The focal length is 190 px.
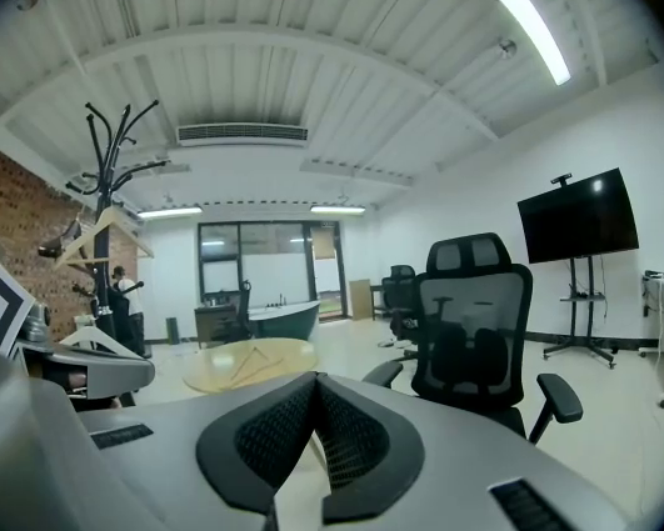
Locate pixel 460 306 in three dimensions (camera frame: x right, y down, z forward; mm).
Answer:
(628, 193, 841)

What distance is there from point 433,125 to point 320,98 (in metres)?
2.041

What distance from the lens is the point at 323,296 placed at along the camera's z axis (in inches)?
256.68

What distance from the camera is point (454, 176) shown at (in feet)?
12.588

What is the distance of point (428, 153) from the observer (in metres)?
3.700

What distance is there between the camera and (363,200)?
20.486 feet

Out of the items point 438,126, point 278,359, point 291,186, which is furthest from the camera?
point 291,186

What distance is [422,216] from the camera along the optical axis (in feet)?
15.895

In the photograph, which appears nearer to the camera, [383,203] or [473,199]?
[473,199]

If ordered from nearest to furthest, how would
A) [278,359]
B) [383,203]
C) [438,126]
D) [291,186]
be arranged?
[278,359], [438,126], [291,186], [383,203]

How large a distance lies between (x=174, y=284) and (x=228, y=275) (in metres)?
1.641

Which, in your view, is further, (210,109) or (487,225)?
(487,225)

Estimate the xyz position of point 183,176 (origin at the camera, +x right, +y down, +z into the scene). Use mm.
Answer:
(-3148, -1970, 3236)

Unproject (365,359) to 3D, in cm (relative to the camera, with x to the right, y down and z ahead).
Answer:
(60.9, 162.1, 312.2)

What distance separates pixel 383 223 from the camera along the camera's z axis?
6.361 meters

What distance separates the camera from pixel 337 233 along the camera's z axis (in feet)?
23.075

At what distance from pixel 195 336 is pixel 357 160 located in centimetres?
623.2

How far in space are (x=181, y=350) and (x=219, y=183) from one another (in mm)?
4199

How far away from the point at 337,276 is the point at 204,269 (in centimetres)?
441.5

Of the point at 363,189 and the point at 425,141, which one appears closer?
the point at 425,141

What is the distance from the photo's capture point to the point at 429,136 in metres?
3.146

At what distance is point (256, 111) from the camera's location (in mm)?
2218

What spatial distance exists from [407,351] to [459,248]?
2.401 m
